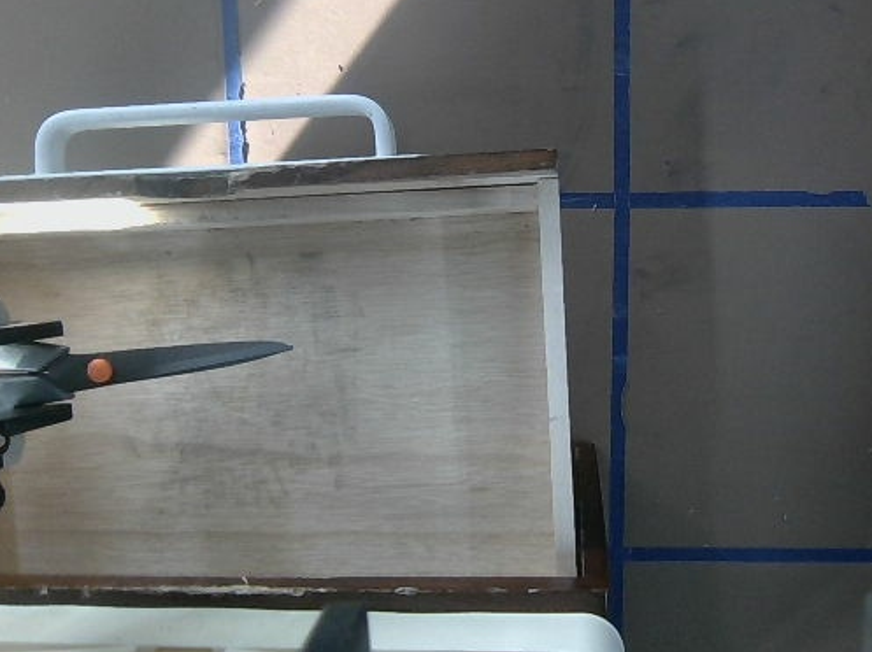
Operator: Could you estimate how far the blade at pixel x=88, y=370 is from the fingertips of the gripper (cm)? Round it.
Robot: 27 centimeters
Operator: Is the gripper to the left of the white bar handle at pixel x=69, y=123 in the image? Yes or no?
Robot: no
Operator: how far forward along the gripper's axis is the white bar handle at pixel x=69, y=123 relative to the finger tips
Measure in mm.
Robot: 223 millimeters
